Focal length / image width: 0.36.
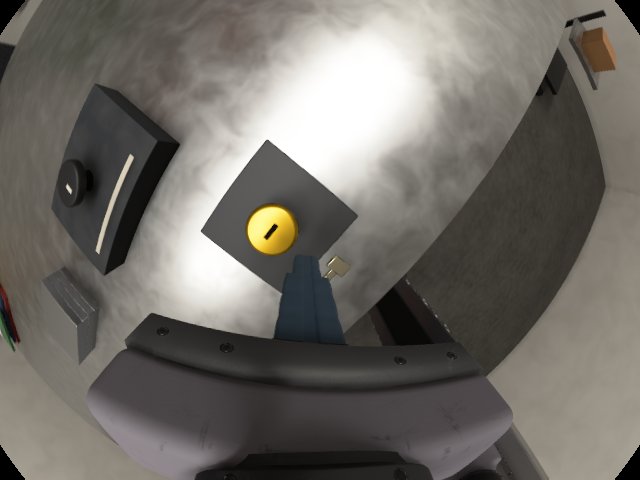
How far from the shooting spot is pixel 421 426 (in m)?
0.041

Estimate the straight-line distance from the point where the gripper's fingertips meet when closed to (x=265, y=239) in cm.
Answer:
4.7

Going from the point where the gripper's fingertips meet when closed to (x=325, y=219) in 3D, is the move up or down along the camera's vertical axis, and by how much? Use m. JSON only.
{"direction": "up", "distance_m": 0.047}

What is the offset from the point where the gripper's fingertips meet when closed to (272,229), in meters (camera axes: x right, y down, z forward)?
(-0.031, -0.035, 0.003)

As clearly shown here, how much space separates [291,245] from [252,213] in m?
0.048

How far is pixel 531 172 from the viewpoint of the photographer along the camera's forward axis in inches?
43.72

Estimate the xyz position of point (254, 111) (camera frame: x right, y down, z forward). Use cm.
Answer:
(-7.1, -14.0, 21.6)

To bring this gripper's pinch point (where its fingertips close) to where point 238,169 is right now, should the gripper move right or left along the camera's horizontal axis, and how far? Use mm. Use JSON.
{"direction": "left", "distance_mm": 76}

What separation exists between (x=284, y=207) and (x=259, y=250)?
1.91 inches

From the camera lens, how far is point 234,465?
29 mm

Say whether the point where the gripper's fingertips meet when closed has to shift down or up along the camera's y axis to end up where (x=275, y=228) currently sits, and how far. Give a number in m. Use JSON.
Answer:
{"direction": "up", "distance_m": 0.036}

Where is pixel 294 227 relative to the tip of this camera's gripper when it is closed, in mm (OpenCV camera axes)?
(-10, -37, 6)

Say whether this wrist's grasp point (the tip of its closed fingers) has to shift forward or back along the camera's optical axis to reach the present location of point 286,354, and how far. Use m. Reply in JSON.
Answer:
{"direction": "back", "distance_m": 0.140}

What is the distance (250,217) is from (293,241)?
47 millimetres

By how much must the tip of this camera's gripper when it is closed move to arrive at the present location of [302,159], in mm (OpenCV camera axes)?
(-5, -112, 30)

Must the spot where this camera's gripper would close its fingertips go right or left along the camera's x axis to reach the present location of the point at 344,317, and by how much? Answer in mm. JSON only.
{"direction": "right", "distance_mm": 47}

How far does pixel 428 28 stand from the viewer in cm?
18.7

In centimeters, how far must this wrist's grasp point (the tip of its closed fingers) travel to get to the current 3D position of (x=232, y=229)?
9.9

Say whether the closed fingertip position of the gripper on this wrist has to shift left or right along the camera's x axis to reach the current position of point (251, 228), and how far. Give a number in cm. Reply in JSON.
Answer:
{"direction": "left", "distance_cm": 5.1}

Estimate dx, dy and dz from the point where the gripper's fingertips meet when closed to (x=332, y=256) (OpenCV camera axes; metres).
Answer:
(0.029, -0.006, 0.064)
